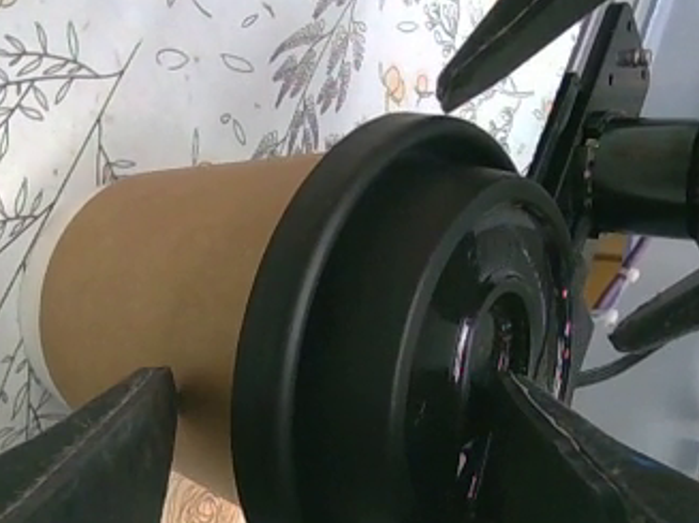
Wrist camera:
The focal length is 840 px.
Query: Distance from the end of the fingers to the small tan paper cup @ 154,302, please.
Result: About 3.8 cm
